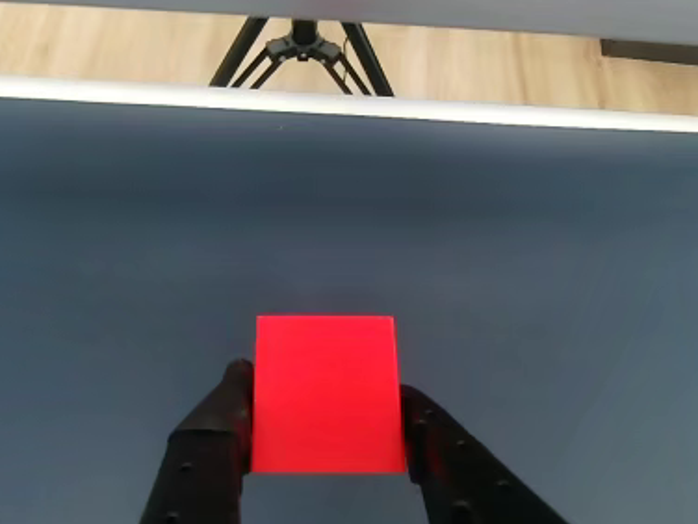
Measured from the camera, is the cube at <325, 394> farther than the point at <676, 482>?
no
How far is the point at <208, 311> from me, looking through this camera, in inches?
6.3 in
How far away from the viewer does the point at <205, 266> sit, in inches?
6.3 in
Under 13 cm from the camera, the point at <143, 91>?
no
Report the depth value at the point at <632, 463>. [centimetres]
17.7 cm
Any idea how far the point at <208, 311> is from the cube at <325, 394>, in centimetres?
6.2 cm
